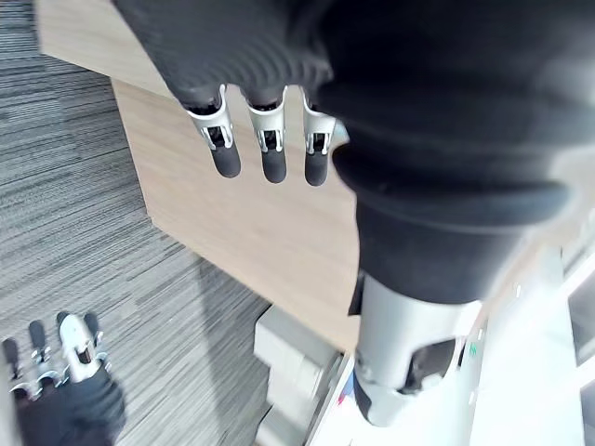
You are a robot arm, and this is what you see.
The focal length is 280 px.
Operator: So how far away from us is point x=85, y=85 in this picture?
Robot: 60.1 cm
Operator: So how far away from us is point x=237, y=160 in this picture?
Robot: 18.2 cm
Operator: So how far away from us is point x=390, y=219 in this picture?
Robot: 8.1 cm
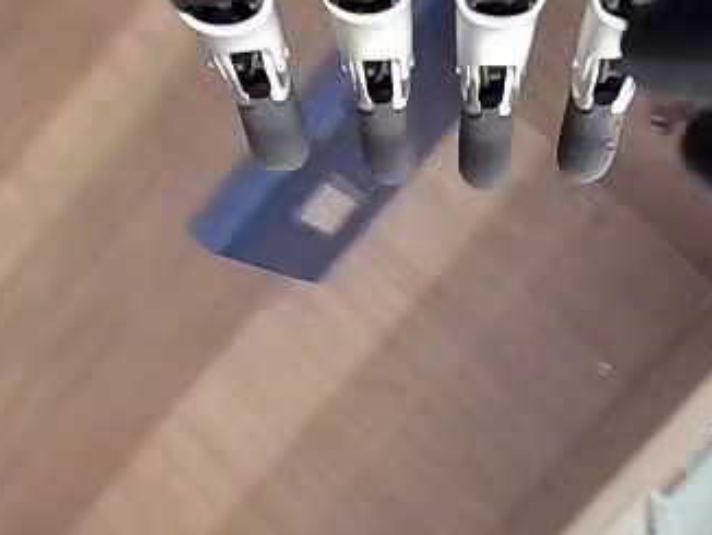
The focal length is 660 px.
Operator: So how far away from us is point x=584, y=247 in this picture?
Robot: 55.1 cm
Operator: So how far away from us is point x=470, y=507 in this picture?
Robot: 54.9 cm
Operator: So how far away from us is point x=579, y=276 in this picture?
Robot: 54.9 cm
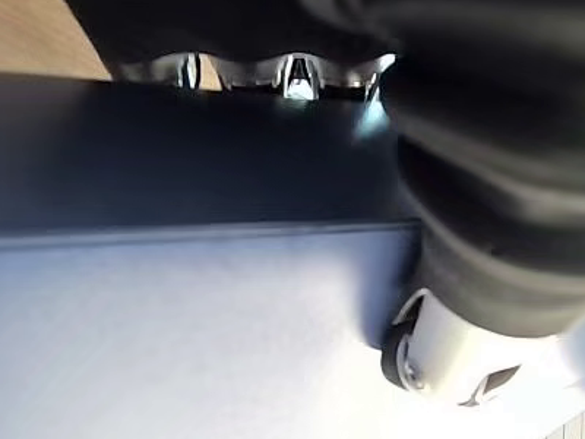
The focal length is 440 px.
Operator: So how far away from us is point x=98, y=376 in this picture?
Robot: 7.9 cm
Operator: So how far away from us is point x=263, y=138 in this picture?
Robot: 9.0 cm
Operator: So how far away from us is point x=66, y=155 in this picture?
Robot: 7.8 cm
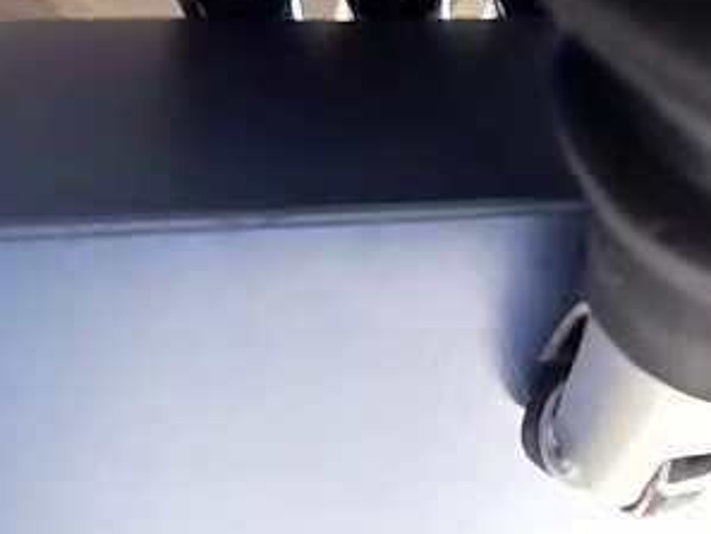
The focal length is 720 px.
Operator: So how far away from us is point x=604, y=192 in this picture?
Robot: 6.0 cm
Operator: So how far away from us is point x=211, y=420 in this picture?
Robot: 9.3 cm
Operator: So how far away from us is point x=475, y=470 in this picture?
Robot: 10.4 cm
